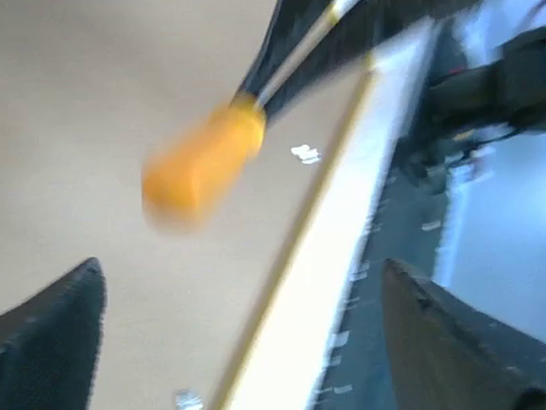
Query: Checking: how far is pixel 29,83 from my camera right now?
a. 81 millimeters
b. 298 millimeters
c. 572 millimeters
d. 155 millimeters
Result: b
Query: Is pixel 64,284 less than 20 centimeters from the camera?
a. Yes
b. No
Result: a
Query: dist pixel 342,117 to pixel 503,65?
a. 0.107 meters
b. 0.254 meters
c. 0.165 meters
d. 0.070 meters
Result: c
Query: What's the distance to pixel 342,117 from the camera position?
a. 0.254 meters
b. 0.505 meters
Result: b
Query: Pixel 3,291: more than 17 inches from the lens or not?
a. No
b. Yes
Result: a
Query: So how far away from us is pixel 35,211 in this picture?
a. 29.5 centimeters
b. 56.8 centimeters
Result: a
